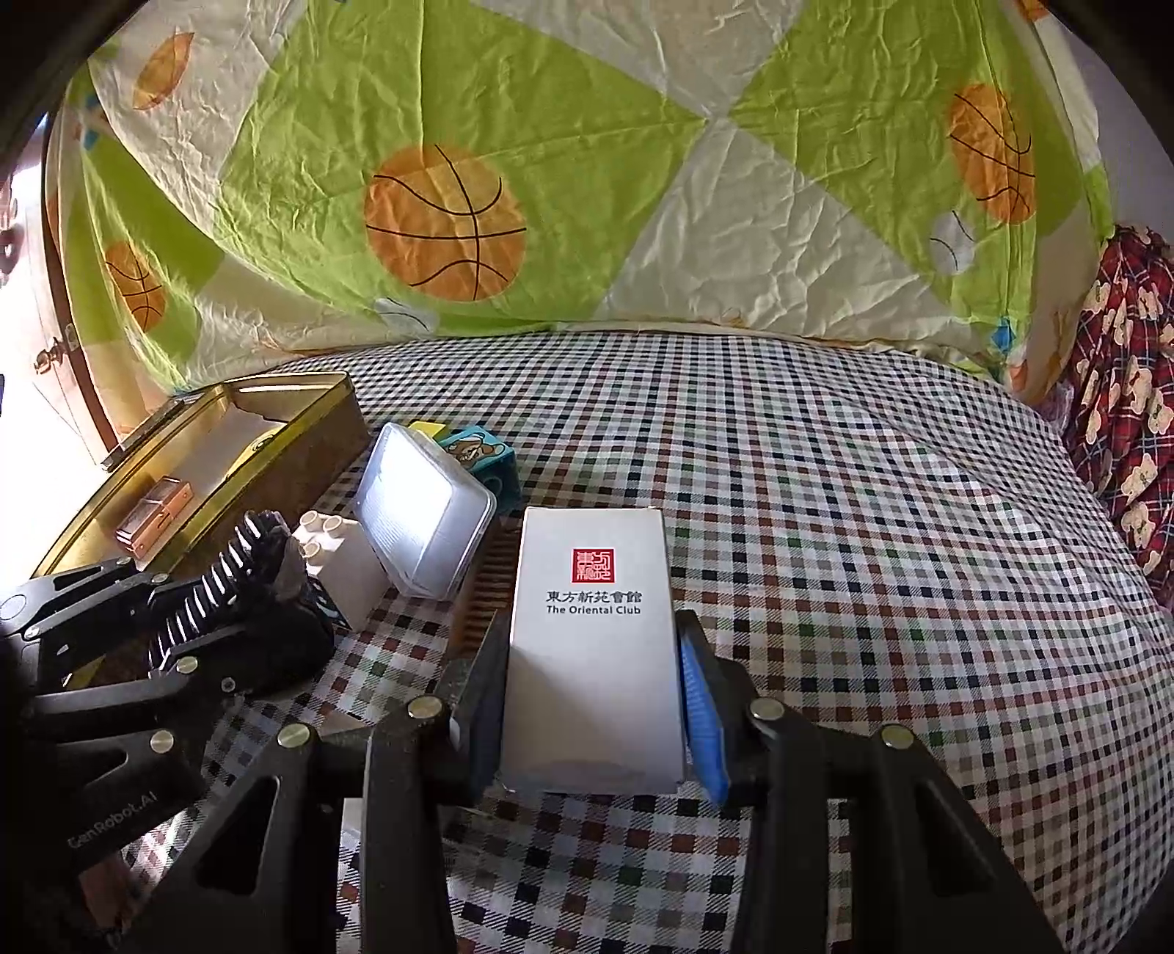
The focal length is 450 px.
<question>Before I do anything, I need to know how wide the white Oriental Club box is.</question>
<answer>It's about 39 millimetres across.</answer>
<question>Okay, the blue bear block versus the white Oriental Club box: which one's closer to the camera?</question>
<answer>Closer: the white Oriental Club box</answer>
